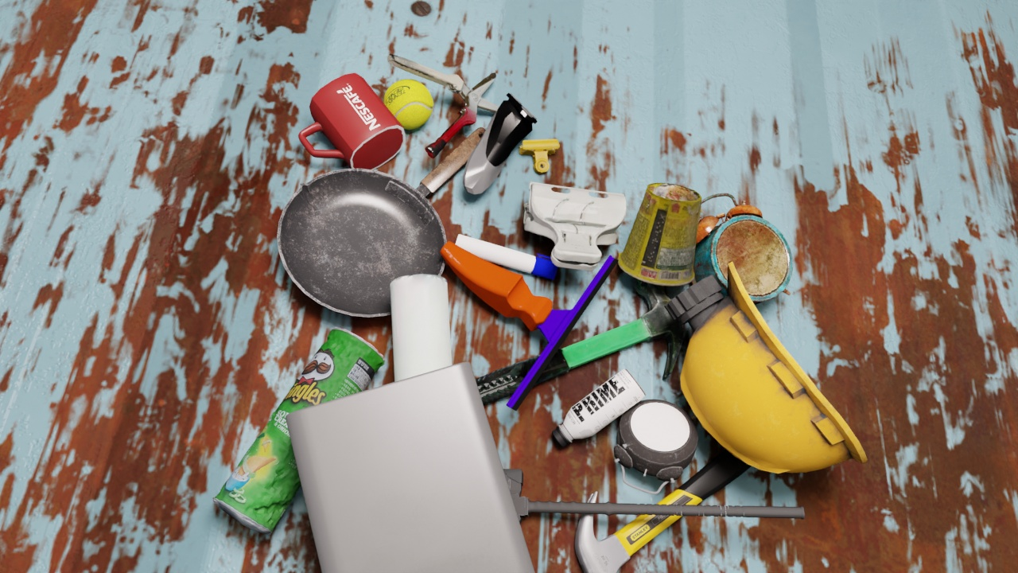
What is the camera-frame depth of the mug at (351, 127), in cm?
94.5
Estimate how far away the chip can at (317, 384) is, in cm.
79.1
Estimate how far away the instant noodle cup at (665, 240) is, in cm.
91.6
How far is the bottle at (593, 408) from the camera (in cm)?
85.2
